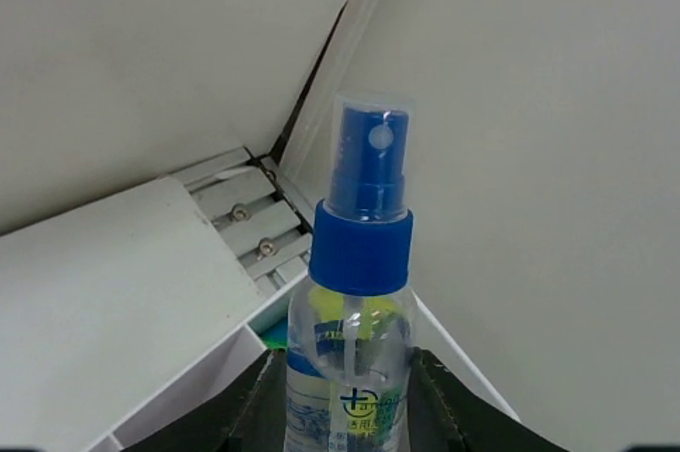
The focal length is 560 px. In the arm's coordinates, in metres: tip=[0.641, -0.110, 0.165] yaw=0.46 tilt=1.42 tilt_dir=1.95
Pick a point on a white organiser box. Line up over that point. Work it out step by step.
White organiser box: pixel (70, 334)
Spot straight below the gripper: (345, 361)
Offset right in the image ≈ -0.077 m
Offset up in the image ≈ 0.059 m
Image right, in the arm's axes = (cos(yaw), sin(yaw)) = (cos(0.46), sin(0.46)) = (0.896, 0.444)
Image up, in the arm's axes = (-sin(yaw), cos(yaw)) = (-0.444, 0.896)
Move = offset right * image right + offset up * image up = -0.077 * (0.896, 0.444) + 0.059 * (-0.444, 0.896) = (-0.095, 0.019) m
New position = tip + move = (0.641, -0.110) + (-0.095, 0.019) = (0.546, -0.091) m
Length of the move = sqrt((-0.095)^2 + 0.019^2) = 0.097 m
Already lined up (within 0.02 m)? 0.097 >= 0.02, so no
